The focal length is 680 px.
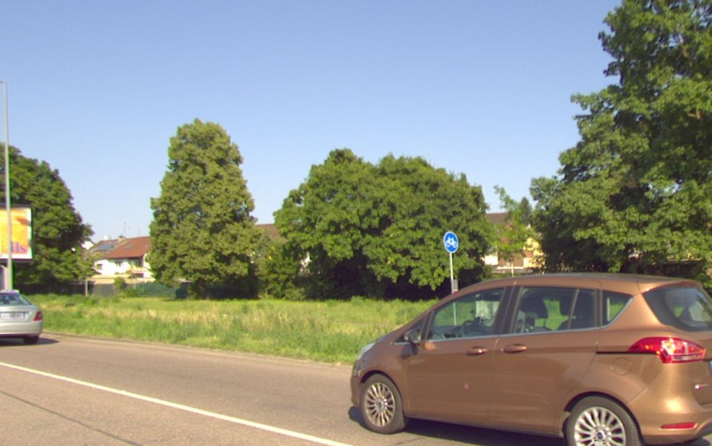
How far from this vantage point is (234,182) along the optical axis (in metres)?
59.7

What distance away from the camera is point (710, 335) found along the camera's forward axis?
4.45 metres

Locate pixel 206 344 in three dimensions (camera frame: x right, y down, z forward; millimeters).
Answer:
(-3486, 2797, 16266)

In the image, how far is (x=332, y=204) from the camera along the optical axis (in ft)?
148

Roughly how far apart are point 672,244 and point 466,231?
15.6m

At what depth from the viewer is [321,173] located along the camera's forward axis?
153ft

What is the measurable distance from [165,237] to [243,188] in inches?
332

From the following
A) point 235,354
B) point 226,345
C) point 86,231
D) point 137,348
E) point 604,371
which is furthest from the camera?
point 86,231

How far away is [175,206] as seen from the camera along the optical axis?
5761 cm

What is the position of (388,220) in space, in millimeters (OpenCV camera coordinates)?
(2474, -175, 50153)

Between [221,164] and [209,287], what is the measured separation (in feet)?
36.2

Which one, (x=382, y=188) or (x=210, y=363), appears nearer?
(x=210, y=363)

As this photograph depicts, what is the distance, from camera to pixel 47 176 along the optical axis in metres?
71.6

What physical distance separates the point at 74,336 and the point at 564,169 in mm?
29516

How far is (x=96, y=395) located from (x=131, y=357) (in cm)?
579

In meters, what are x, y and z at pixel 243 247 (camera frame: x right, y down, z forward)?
(-9.18, 2.03, 57.34)

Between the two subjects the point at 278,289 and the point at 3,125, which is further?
the point at 278,289

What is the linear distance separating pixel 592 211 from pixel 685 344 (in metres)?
32.7

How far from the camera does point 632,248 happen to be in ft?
134

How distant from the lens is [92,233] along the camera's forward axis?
2930 inches

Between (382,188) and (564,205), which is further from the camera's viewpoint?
(382,188)

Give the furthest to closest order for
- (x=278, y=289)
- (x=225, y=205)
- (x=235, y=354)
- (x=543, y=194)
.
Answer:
1. (x=278, y=289)
2. (x=225, y=205)
3. (x=543, y=194)
4. (x=235, y=354)

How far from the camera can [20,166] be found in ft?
233
